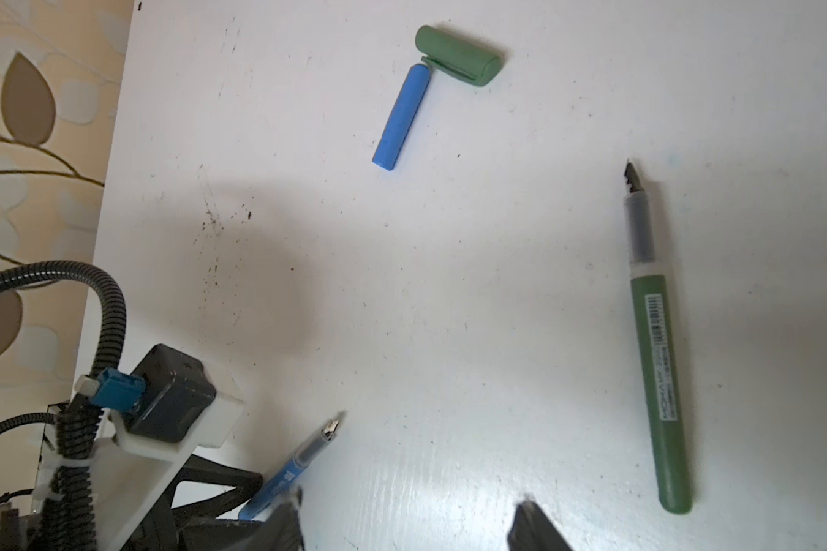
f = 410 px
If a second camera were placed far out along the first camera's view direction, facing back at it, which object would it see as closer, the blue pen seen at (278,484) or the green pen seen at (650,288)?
The blue pen
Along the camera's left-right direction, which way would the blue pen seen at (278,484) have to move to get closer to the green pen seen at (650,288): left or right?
Right
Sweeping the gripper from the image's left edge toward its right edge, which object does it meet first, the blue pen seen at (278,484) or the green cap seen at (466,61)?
The blue pen
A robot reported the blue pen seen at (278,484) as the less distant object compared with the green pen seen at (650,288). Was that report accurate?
No
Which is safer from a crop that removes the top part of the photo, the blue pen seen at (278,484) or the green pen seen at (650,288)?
The blue pen
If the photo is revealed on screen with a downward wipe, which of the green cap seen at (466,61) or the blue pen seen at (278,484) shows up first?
The green cap
